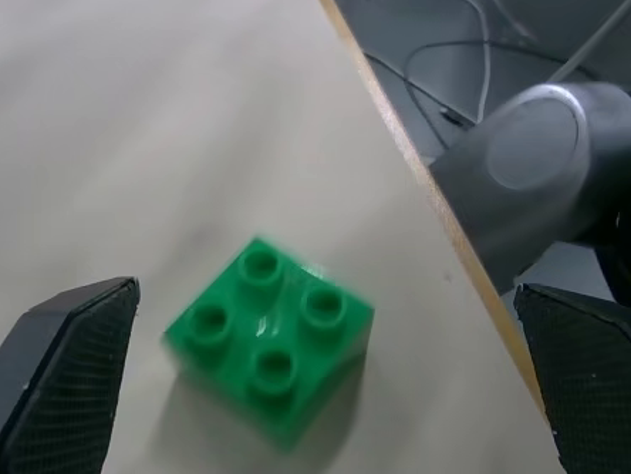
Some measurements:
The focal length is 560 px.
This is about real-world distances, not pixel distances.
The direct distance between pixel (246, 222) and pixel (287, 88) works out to 6 cm.
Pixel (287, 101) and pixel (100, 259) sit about 8 cm from each other.
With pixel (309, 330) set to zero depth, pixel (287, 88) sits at 8 cm.
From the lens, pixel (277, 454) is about 12 cm away.
